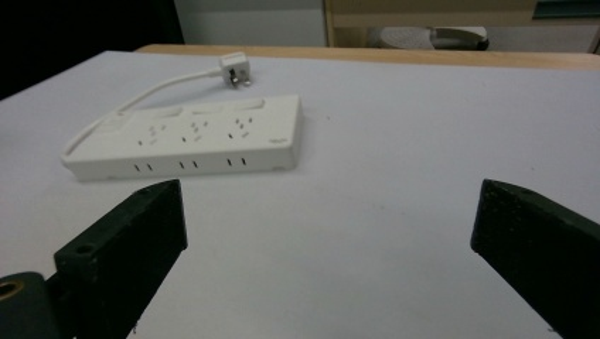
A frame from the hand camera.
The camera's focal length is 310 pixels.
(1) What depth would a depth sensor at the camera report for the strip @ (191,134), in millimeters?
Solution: 276
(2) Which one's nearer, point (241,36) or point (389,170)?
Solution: point (389,170)
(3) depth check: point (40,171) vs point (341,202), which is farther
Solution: point (40,171)
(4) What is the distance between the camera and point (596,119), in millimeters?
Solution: 247
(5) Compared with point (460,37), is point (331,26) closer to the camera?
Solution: Yep
